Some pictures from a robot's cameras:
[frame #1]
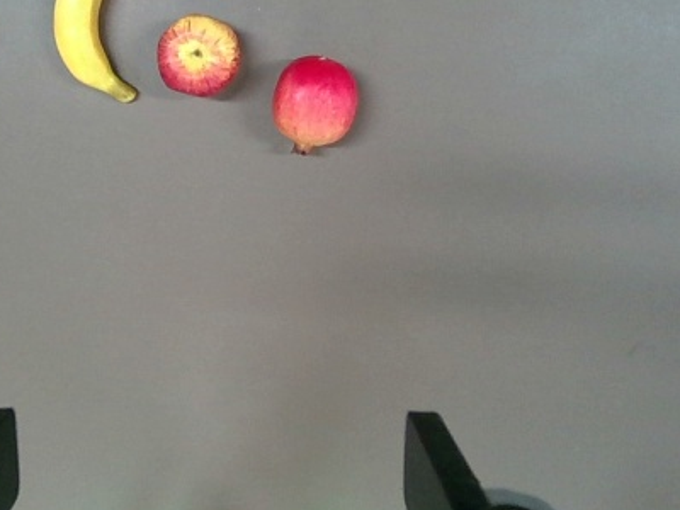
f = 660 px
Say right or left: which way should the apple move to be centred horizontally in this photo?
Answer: right
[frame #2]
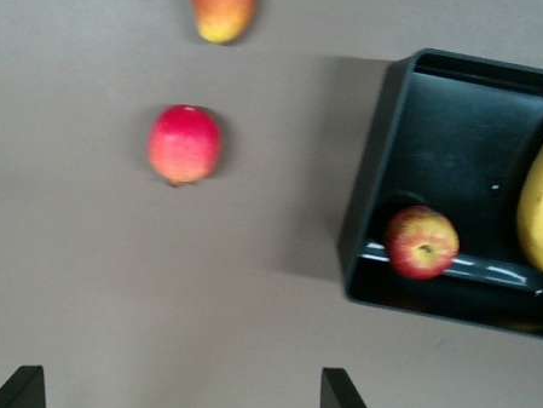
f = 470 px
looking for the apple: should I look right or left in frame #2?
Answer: right
